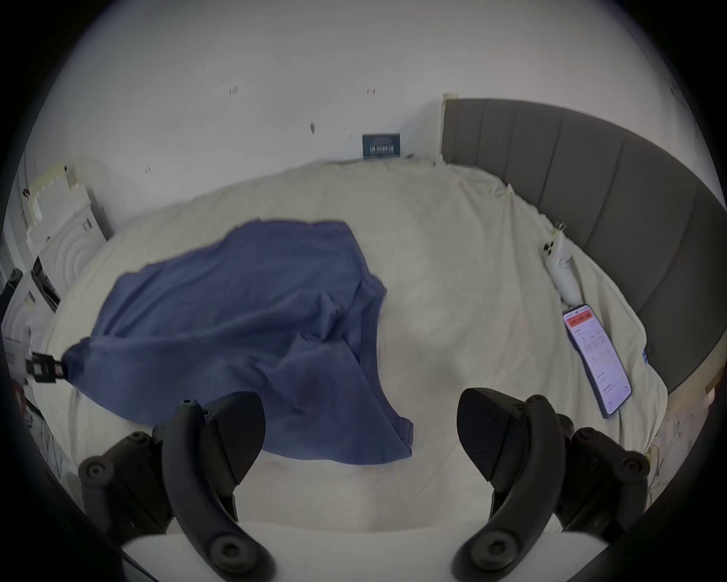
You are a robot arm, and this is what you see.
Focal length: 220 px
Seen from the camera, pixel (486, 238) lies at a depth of 323 mm.
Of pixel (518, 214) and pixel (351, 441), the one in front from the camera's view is pixel (351, 441).
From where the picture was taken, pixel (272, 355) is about 209 mm away.
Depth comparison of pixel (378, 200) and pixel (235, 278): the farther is pixel (378, 200).
